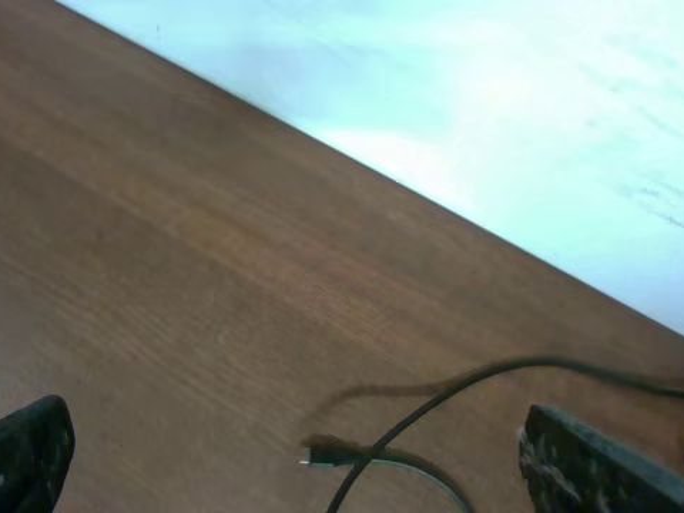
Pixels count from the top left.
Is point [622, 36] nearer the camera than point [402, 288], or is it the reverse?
Point [622, 36].
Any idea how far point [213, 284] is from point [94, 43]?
28.3 cm.
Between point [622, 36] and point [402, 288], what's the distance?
23.0 cm.
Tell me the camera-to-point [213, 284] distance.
37.9 cm.
